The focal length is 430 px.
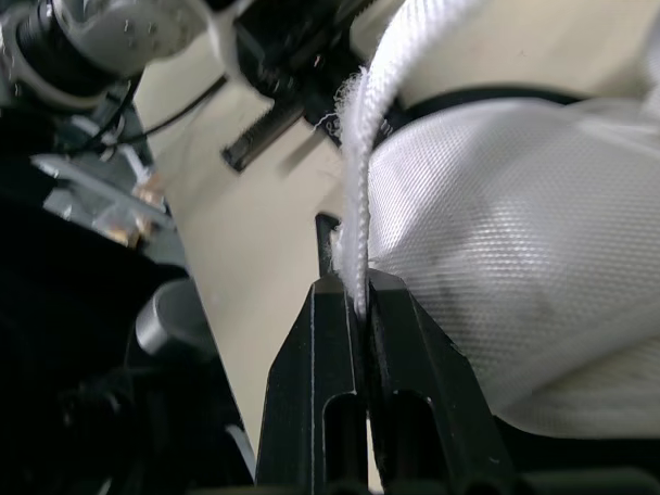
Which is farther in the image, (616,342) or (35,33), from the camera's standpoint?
(35,33)

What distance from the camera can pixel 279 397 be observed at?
2.47 inches

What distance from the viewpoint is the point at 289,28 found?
0.163 metres

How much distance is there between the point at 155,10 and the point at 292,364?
0.725 ft

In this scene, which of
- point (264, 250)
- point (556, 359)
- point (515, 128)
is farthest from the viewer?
point (264, 250)

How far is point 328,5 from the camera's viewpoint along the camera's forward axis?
16.4cm

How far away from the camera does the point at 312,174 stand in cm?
23.5

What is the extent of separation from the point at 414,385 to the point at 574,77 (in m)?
0.165

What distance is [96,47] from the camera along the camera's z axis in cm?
22.9

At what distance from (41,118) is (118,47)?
9.2 cm

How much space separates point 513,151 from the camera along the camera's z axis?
0.104 meters

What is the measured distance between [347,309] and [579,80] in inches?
6.11

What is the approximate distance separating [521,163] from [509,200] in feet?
0.045

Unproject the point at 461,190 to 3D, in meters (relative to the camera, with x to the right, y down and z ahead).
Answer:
(0.031, -0.013, 0.101)

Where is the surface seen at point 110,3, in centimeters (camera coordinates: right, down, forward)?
(-11.1, -12.3, 21.0)

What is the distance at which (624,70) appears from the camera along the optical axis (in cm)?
16.0

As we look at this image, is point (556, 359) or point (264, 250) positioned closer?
point (556, 359)

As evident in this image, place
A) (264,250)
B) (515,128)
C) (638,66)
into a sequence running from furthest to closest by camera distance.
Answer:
(264,250), (638,66), (515,128)

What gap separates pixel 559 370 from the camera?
79mm

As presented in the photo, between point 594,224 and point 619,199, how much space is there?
1.1 centimetres

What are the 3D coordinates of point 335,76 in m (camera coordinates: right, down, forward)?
(0.002, -0.070, 0.174)

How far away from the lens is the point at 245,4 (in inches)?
6.47

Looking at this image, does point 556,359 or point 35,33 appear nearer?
point 556,359
